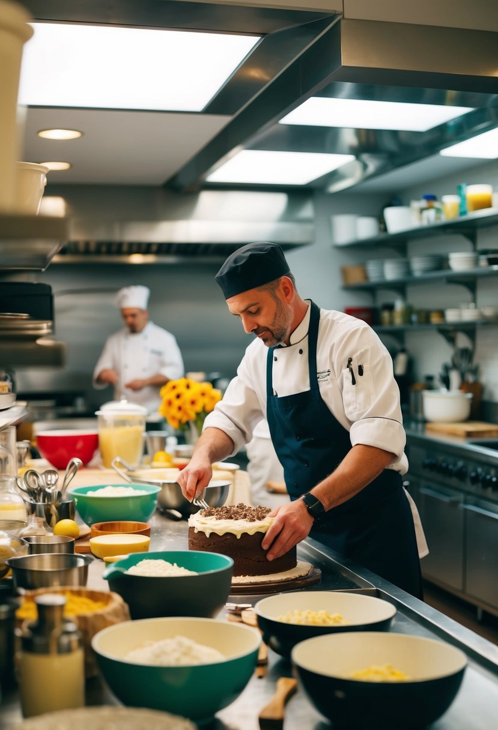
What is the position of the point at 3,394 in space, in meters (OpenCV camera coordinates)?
(-0.67, 0.08, 2.09)

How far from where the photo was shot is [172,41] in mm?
2273

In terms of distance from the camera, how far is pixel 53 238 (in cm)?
91

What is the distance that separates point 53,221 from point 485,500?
148 inches

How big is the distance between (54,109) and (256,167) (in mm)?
1137

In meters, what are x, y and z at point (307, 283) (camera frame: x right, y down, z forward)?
(0.54, -0.75, 7.05)

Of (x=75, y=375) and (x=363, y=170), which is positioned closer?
(x=363, y=170)

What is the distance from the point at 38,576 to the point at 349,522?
1.15 metres

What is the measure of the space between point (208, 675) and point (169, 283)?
5.93 meters

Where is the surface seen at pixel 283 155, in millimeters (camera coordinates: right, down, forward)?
(168, -1011, 3695)

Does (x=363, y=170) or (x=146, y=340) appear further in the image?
(x=146, y=340)

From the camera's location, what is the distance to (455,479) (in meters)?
4.50

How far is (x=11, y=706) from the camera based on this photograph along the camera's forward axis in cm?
115

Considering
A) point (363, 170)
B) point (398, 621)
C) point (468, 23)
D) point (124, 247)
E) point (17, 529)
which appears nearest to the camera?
point (398, 621)

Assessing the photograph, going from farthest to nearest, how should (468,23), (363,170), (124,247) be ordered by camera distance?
(124,247), (363,170), (468,23)

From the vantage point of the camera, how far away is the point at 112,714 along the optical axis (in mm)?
908

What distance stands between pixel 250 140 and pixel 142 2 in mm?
1181

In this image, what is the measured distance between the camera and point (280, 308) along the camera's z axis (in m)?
2.44

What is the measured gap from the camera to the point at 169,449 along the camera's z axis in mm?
3738

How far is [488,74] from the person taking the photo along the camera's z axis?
7.59ft

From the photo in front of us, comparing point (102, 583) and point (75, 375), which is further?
point (75, 375)

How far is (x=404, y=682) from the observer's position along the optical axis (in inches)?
39.9

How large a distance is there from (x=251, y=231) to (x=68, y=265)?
1659mm
